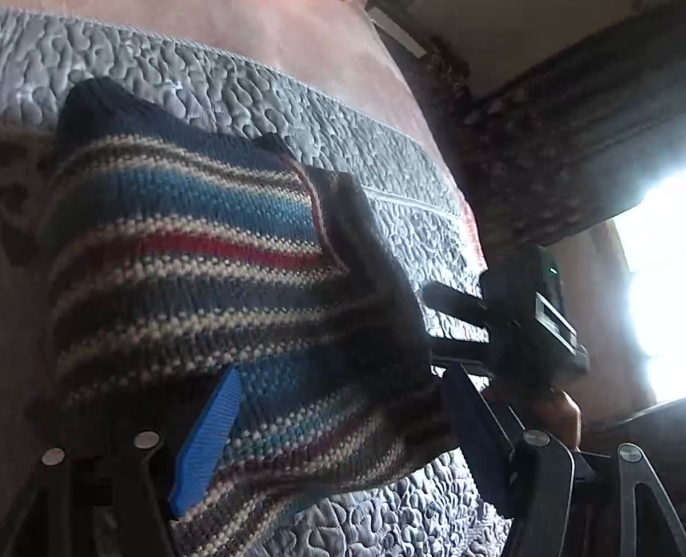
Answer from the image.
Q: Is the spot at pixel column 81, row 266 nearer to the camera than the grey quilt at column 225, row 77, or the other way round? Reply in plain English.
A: It looks like the spot at pixel column 81, row 266 is nearer.
